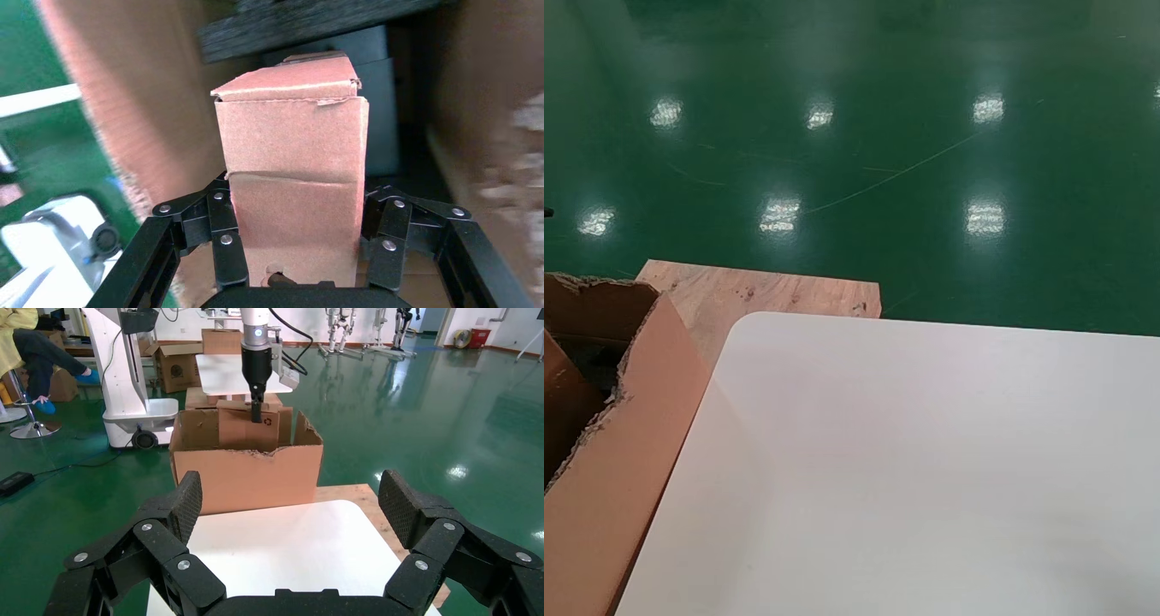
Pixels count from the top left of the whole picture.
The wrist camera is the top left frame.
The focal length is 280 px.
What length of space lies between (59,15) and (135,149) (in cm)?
10.8

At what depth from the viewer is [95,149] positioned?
1588 millimetres

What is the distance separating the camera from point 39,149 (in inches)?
67.63

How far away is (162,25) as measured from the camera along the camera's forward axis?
27.9cm

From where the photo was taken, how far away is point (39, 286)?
134.2cm

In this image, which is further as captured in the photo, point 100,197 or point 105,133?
point 100,197

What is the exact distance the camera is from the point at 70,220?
155.1 cm

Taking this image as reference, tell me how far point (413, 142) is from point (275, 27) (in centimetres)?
28.4

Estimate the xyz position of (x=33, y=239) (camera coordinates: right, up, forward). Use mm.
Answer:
(-1287, -443, 1486)

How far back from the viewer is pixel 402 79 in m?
0.404

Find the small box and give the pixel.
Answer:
[292, 147]

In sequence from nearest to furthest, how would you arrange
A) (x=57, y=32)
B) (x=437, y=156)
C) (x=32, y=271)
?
(x=57, y=32) → (x=437, y=156) → (x=32, y=271)

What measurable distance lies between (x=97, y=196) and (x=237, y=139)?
6.649ft

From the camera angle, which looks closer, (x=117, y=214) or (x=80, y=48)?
(x=80, y=48)

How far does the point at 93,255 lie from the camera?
157.3 cm

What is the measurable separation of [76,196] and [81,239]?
0.852 ft

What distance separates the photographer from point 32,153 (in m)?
1.754

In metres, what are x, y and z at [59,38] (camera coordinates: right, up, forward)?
(-0.144, 0.081, 0.187)
